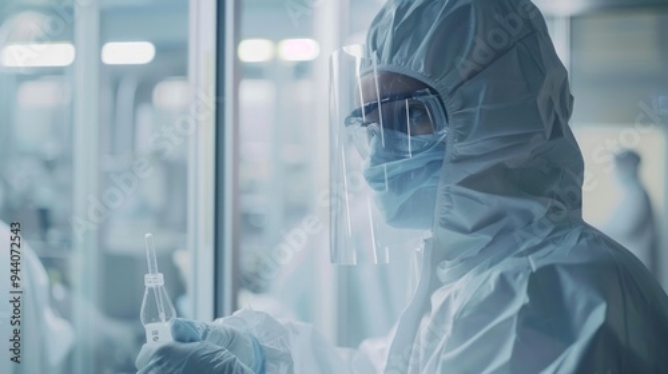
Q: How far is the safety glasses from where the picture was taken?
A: About 1.17 metres from the camera.
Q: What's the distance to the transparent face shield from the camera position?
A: About 1.18 metres from the camera.
